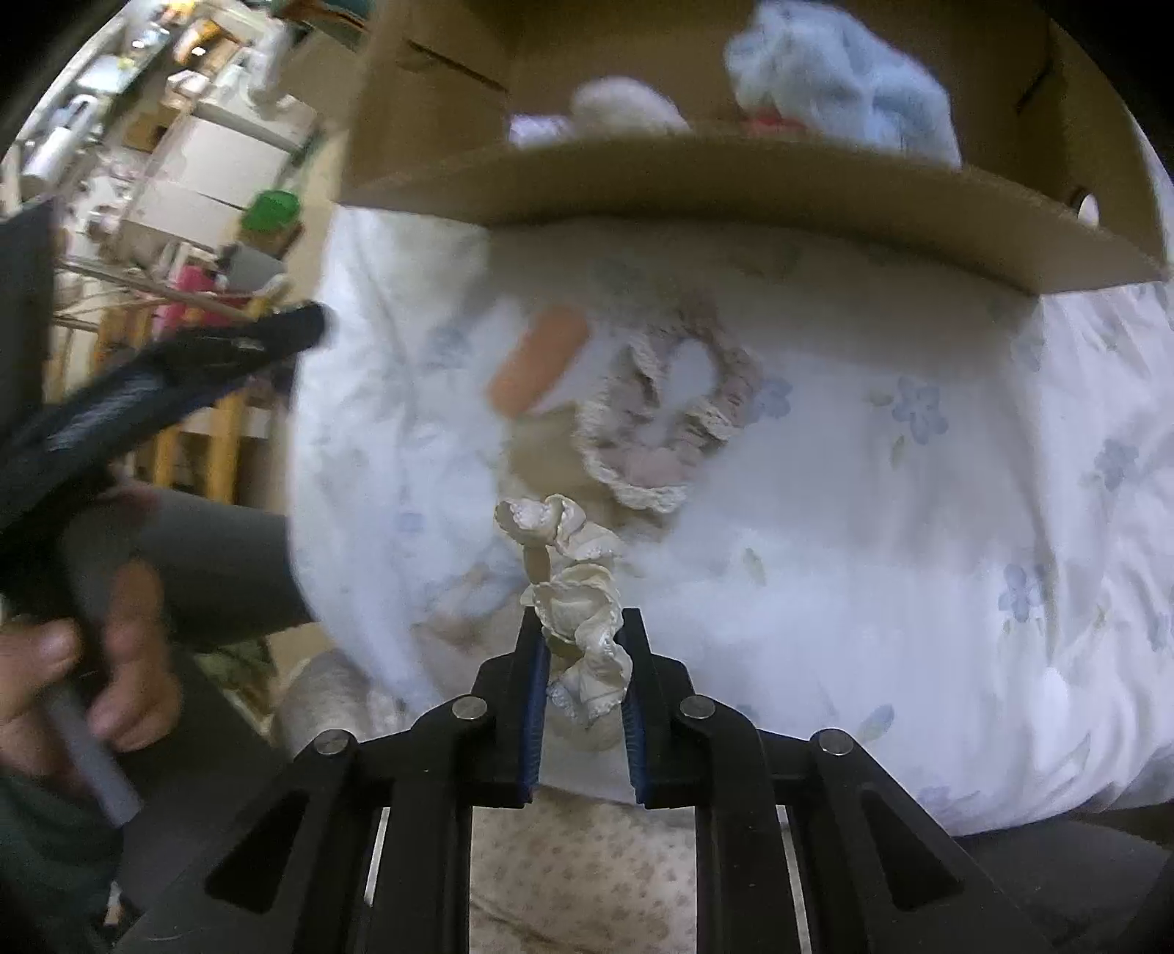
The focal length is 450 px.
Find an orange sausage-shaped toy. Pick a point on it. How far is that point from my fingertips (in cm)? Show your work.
Where the fingertips would meet: pixel (587, 633), depth ≈ 12.9 cm
Orange sausage-shaped toy: pixel (539, 360), depth ≈ 18.4 cm
Forward = object depth − fingertip depth = 18.4 − 12.9 = 5.5 cm
Right of the fingertips ≈ -2.0 cm
Down from the fingertips ≈ -9.9 cm
Total distance = √(forward² + right² + down²) = √(5.5² + (-2.0)² + (-9.9)²) = 11.5 cm
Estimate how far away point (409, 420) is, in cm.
21.9
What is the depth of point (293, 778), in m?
0.052
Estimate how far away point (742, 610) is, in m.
0.146
